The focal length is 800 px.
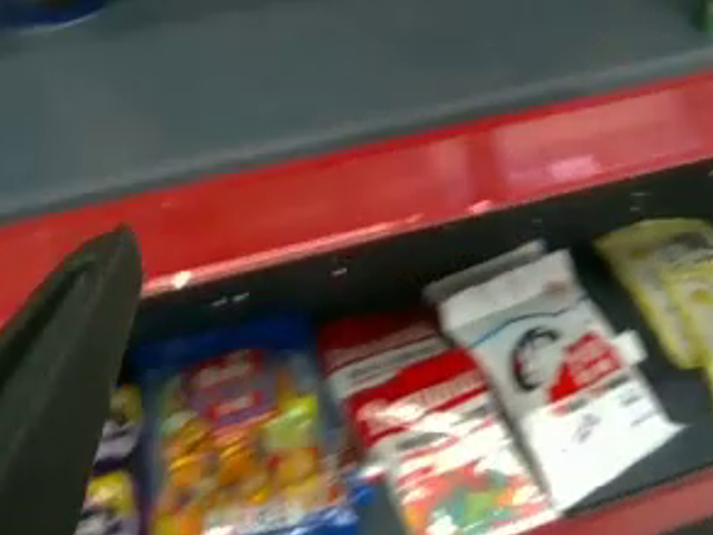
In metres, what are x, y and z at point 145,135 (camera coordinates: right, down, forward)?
(-0.091, -0.057, 0.357)

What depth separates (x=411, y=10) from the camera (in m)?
0.432

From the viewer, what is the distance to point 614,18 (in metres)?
0.407

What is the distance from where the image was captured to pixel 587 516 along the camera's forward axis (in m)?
0.643

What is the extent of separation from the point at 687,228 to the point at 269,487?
533 mm

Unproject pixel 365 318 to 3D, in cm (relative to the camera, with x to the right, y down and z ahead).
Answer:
(1.2, 5.3, 80.0)

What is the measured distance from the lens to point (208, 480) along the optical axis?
2.135 ft

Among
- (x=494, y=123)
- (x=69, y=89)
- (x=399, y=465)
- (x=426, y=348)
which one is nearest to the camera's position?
(x=494, y=123)

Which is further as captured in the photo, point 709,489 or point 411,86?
point 709,489

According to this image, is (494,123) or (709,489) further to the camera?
(709,489)

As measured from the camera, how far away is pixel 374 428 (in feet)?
2.211

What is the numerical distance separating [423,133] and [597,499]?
432 millimetres

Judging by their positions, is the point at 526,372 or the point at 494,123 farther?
the point at 526,372

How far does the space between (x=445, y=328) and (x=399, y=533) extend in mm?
190

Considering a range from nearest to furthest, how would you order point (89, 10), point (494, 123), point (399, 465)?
point (494, 123) → point (89, 10) → point (399, 465)

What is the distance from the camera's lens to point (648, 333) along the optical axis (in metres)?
0.775

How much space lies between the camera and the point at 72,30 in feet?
1.452

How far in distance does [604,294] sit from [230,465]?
0.413 meters

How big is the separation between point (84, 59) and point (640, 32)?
0.916ft

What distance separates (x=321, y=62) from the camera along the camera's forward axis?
39.4 centimetres

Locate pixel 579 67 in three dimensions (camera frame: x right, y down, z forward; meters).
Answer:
(0.105, -0.093, 0.371)

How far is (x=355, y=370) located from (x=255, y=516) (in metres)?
0.169

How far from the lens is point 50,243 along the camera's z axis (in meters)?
0.320
